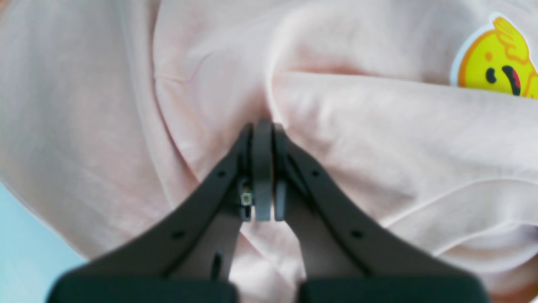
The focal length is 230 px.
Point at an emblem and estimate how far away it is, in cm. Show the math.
Pixel: (496, 62)
Edges: (493, 91), (504, 17)
Apparent span = sqrt((504 - 493)**2 + (91 - 17)**2) = 75 px
True span ~ 4.8 cm
Distance from the camera = focal length * true span / apparent span = 230 * 4.8 / 75 = 14.7 cm
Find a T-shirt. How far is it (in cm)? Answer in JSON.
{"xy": [377, 126], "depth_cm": 15.4}
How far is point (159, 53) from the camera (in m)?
0.15
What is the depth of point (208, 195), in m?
0.09
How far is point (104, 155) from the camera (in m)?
0.14
